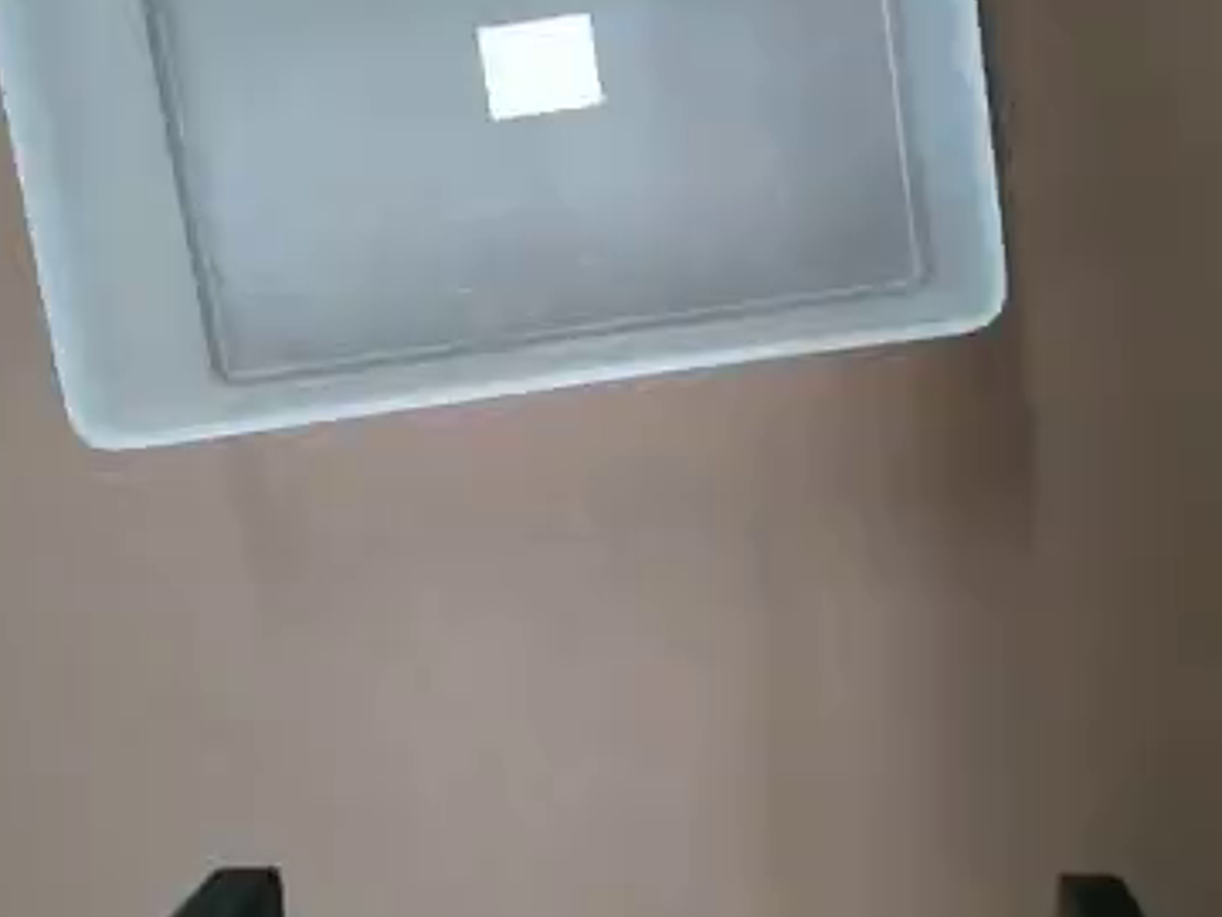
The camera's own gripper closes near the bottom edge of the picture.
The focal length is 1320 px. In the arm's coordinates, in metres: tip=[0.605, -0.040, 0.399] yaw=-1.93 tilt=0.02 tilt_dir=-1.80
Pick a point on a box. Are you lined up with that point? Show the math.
Box: pixel (521, 365)
Where the gripper would land: (724, 471)
Gap right in the image ≈ -0.073 m
Gap up in the image ≈ 0.047 m
Image right, in the arm's axes = (cos(yaw), sin(yaw)) = (cos(-1.93), sin(-1.93)) = (-0.352, -0.936)
Image up, in the arm's axes = (-sin(yaw), cos(yaw)) = (0.936, -0.352)
Move = gap right × image right + gap up × image up = -0.073 × (-0.352, -0.936) + 0.047 × (0.936, -0.352) = (0.070, 0.052) m
Goal = tip + move = (0.605, -0.040) + (0.070, 0.052) = (0.675, 0.012) m
Length of the move = √(0.070² + 0.052²) = 0.087 m
Lined up (within 0.02 m)? 0.087 ≥ 0.02, so no
